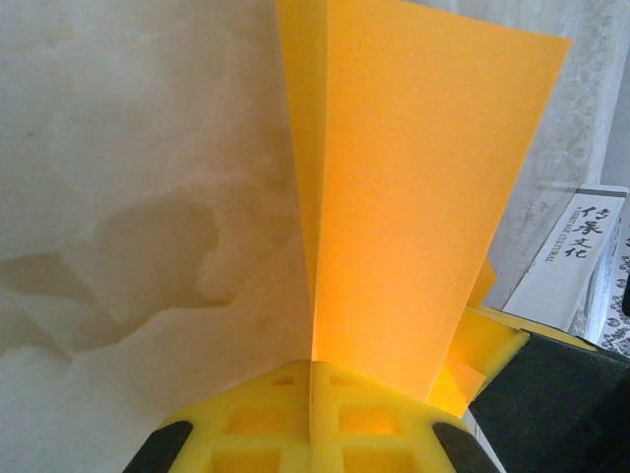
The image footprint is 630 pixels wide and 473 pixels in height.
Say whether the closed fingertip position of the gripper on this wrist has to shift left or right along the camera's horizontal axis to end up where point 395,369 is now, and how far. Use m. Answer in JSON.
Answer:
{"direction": "right", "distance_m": 0.030}

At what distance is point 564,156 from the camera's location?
323 millimetres

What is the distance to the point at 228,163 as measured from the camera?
0.086m

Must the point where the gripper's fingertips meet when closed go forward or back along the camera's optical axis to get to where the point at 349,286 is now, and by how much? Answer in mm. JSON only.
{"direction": "forward", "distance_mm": 26}

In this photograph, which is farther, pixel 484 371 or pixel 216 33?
pixel 484 371

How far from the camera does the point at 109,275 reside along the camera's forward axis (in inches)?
2.82

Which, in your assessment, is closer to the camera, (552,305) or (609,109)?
(552,305)

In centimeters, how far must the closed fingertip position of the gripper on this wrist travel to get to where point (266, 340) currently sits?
1.8

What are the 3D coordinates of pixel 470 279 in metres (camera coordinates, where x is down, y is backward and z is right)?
(0.015, -0.145, 0.061)

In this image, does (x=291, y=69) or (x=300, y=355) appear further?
(x=300, y=355)

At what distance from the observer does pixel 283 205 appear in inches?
3.94

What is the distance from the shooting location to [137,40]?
67 millimetres

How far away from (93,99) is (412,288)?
107 mm

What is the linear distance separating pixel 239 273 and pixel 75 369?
0.038 metres

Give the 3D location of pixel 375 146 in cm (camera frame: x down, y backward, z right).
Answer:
(-2.7, -11.2, 1.9)

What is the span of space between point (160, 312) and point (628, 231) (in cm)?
66.2

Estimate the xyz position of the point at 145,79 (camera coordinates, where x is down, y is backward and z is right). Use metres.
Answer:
(-0.029, -0.070, -0.030)

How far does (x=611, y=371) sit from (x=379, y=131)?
11.7 centimetres

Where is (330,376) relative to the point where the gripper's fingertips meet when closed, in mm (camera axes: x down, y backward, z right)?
(-6, 13, 4)

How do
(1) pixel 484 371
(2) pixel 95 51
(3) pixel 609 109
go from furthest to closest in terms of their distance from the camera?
(3) pixel 609 109 → (1) pixel 484 371 → (2) pixel 95 51

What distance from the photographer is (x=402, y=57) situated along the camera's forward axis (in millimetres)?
108

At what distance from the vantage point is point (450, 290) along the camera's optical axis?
0.141m

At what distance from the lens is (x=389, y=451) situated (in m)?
0.058

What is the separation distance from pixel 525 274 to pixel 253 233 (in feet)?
0.888

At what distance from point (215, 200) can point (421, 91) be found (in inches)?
2.78

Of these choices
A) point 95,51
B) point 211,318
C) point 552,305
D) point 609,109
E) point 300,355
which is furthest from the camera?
point 609,109

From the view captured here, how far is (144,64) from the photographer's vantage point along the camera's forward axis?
0.069 meters
